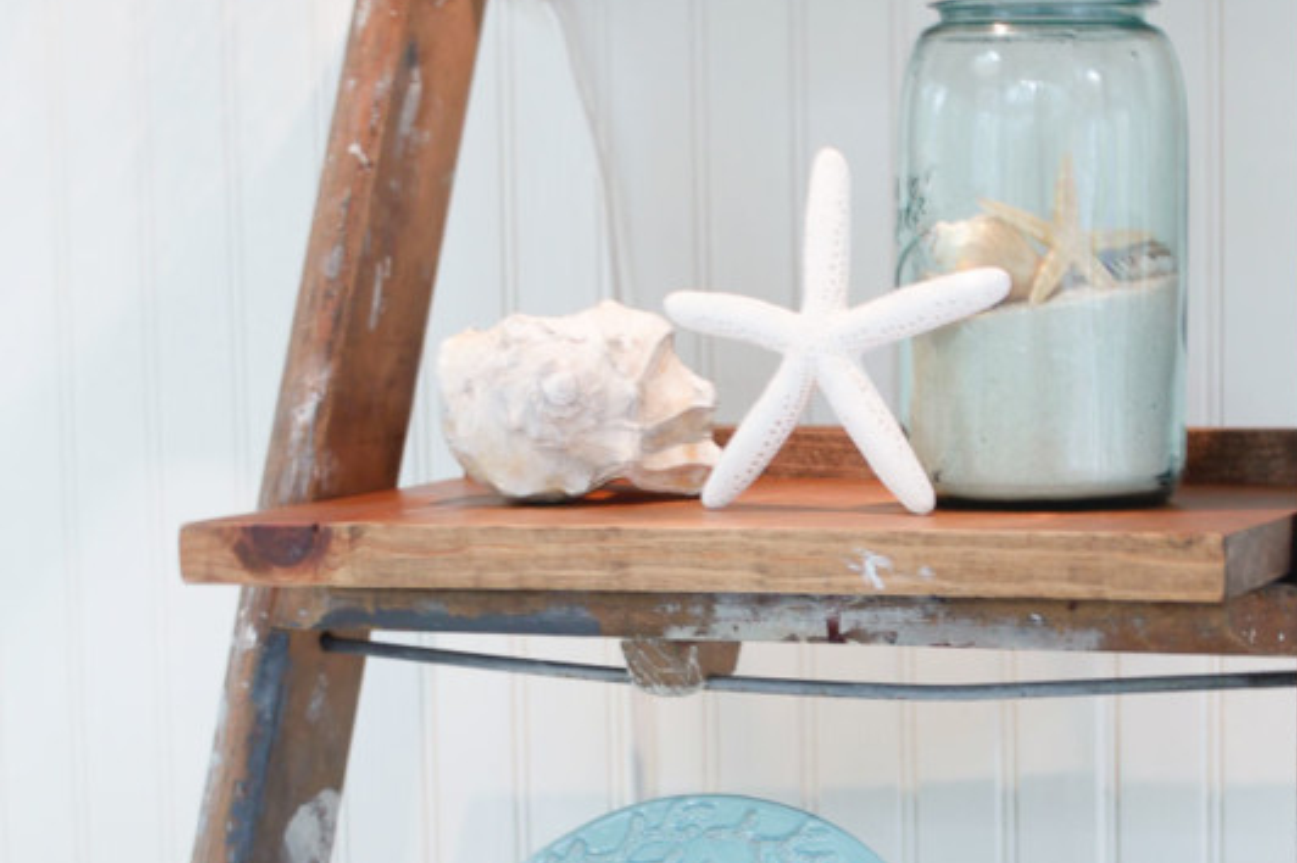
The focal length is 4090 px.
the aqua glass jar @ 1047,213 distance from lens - 4.5 ft.
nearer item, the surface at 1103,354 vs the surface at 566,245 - The surface at 1103,354.
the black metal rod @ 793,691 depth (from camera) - 4.6 ft.
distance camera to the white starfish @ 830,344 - 4.4 ft.
